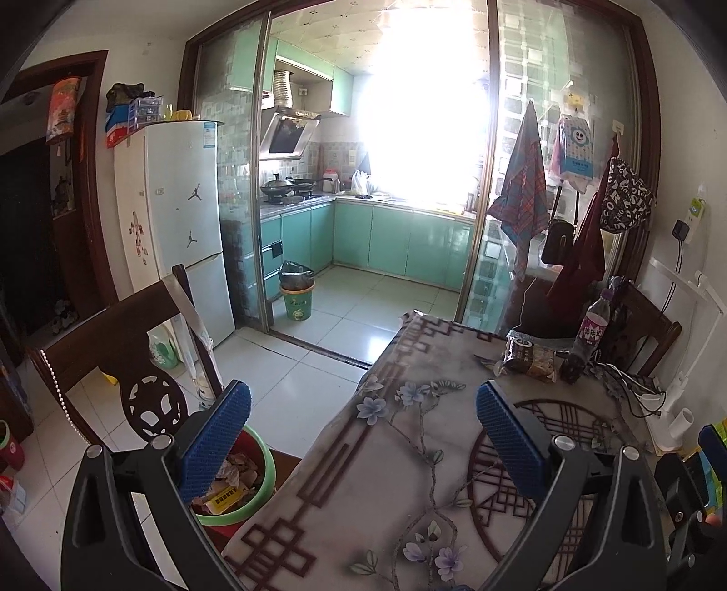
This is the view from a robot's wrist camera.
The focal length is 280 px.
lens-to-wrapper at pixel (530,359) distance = 2ft
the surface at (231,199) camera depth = 5ft
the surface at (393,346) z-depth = 2ft
